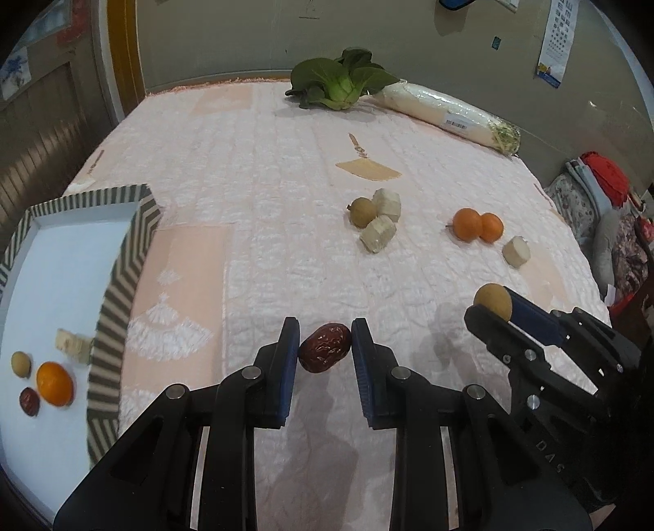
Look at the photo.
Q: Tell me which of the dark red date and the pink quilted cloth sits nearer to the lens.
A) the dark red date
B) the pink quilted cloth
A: A
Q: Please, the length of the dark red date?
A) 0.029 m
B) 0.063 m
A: A
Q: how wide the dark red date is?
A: 0.019 m
